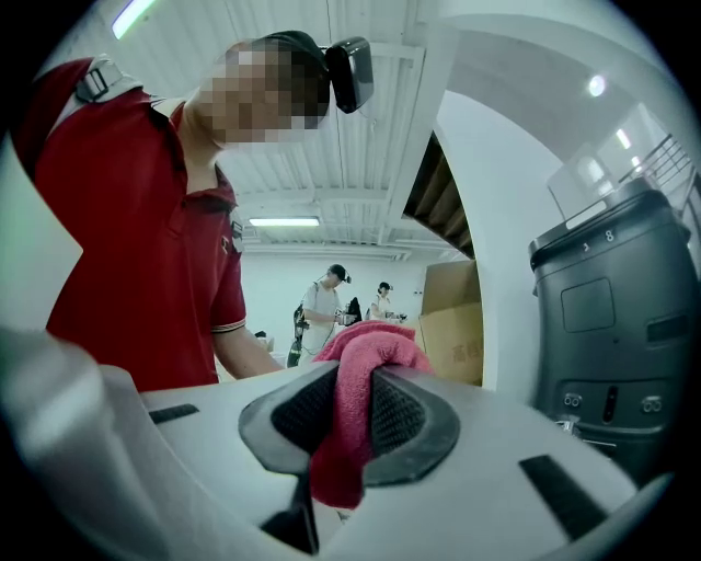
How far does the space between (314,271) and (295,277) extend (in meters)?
0.470

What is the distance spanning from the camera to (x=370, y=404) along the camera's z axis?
0.089 metres

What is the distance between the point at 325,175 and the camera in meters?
2.020

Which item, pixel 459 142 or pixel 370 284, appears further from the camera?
pixel 370 284

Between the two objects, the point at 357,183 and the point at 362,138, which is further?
the point at 357,183

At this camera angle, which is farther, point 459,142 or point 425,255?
point 425,255

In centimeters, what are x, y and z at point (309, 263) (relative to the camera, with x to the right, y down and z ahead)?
(-99.3, -34.7, 369.0)

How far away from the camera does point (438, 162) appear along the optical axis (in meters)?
1.463

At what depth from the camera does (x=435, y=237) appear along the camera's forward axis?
2.963 meters

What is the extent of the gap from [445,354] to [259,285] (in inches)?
152.15

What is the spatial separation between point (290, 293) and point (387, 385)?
12.109ft

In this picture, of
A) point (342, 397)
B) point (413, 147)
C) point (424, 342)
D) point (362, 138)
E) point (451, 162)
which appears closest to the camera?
point (342, 397)

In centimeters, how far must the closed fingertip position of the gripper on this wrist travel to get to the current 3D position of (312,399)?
3.6

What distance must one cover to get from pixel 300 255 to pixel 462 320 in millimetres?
3547

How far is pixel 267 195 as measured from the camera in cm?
229.8

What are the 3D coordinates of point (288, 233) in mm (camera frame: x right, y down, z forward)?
(-1409, -982, 3420)

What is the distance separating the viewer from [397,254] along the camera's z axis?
3498 mm

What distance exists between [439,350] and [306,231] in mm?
3263

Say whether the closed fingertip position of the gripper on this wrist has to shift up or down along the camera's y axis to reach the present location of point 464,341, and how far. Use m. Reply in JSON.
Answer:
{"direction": "down", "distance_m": 0.270}

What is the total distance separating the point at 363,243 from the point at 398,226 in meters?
1.202

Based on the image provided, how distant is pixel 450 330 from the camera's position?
757mm

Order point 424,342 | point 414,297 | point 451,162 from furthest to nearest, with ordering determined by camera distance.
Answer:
point 414,297 → point 451,162 → point 424,342

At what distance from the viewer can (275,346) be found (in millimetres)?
3158

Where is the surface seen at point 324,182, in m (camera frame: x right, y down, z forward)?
(-0.399, -1.366, 2.133)

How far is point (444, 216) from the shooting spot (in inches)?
83.43

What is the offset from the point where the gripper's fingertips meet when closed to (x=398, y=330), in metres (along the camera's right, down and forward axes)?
(0.040, -0.016, 0.007)

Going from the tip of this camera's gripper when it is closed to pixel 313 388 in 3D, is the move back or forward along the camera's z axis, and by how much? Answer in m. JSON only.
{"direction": "back", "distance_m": 0.031}
